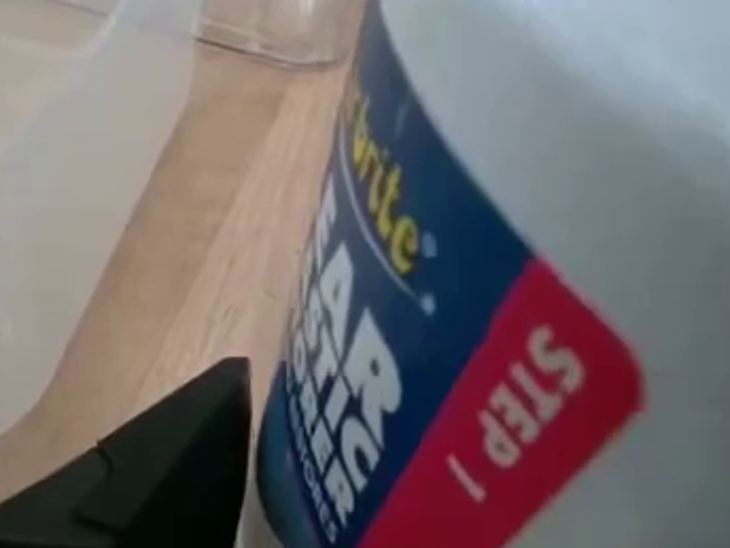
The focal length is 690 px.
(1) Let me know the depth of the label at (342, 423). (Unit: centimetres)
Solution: Approx. 6.6 centimetres.
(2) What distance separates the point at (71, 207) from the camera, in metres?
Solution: Approx. 0.172 metres.
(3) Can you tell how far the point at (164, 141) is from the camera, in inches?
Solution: Approx. 10.3 inches.
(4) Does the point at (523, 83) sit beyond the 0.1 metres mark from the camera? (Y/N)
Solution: N.
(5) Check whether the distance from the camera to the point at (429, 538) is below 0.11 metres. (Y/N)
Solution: Y.
